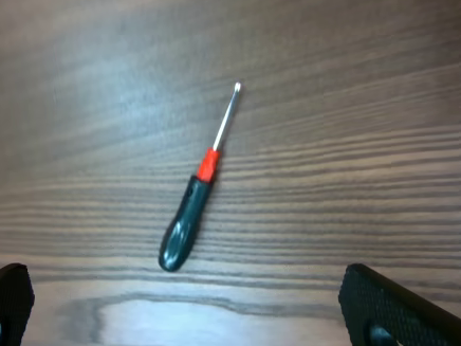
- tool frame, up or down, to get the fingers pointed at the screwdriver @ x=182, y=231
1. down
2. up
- 1. down
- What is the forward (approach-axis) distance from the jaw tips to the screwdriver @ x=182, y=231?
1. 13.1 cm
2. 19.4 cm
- 1. 13.1 cm
